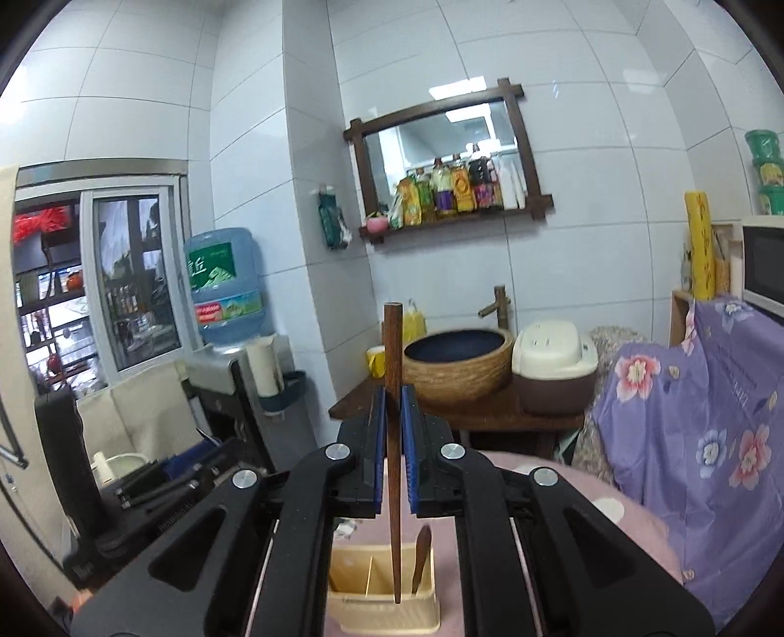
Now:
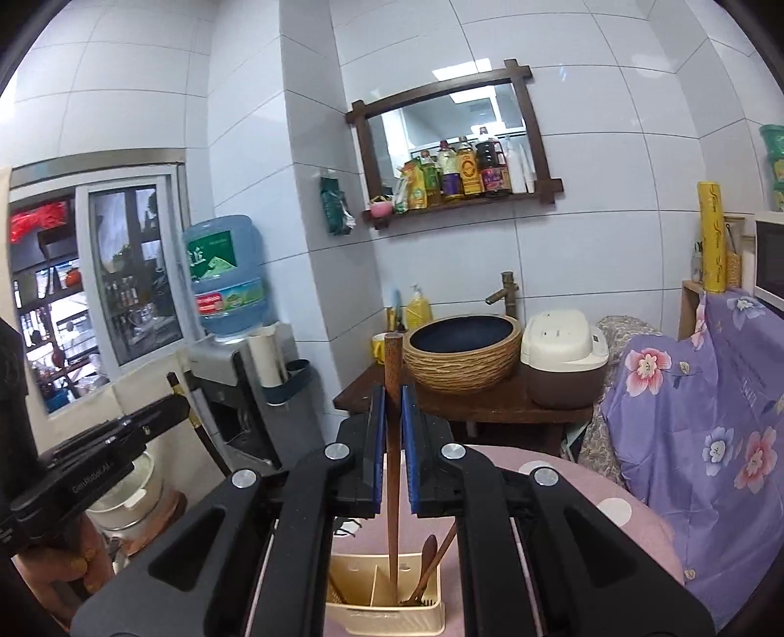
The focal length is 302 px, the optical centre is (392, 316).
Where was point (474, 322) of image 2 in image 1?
[466, 334]
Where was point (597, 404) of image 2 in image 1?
[587, 410]
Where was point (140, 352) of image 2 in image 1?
[139, 359]
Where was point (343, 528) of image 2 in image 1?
[339, 530]
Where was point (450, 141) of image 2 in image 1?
[444, 159]
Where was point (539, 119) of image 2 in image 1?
[530, 136]
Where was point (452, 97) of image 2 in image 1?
[447, 115]
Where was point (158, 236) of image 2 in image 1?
[159, 246]
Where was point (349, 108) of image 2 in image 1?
[347, 126]
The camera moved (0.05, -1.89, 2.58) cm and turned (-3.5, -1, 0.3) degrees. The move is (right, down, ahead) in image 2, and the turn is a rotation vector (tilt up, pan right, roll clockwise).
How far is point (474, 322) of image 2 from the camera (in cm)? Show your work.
In image 1: (466, 334)
Lens distortion: small
Corrected for the turn = (466, 334) rotated by (3.5, 1, -0.3) degrees = (472, 315)
Shift in y = 315 - 322 = -7 px, too small to triangulate
Depth ≈ 105.6 cm
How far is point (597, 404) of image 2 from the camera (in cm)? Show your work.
In image 1: (587, 410)
Lens distortion: too large to triangulate
Depth ≈ 61.6 cm
